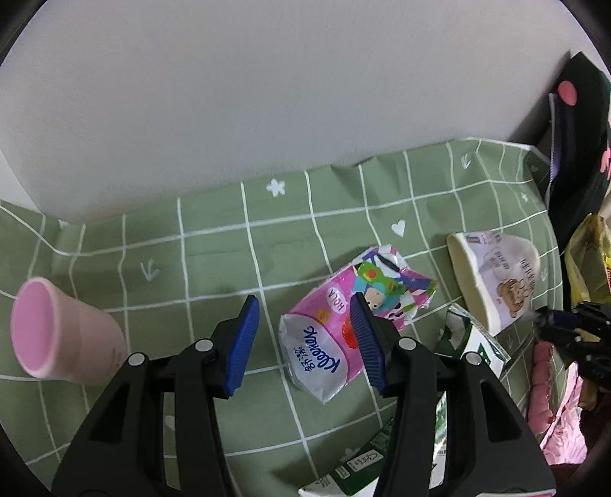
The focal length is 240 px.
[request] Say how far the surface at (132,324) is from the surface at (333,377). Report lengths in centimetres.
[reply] My estimate is 13.3 centimetres.
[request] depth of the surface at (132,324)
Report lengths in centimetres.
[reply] Looks like 11.9 centimetres.
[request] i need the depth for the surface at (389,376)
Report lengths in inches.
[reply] 2.6 inches, roughly.
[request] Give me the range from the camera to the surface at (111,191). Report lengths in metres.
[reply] The camera is 0.130 metres from the surface at (111,191).
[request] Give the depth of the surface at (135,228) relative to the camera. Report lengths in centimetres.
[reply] It's roughly 14.8 centimetres from the lens.
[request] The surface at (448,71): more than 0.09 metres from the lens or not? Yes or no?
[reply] Yes
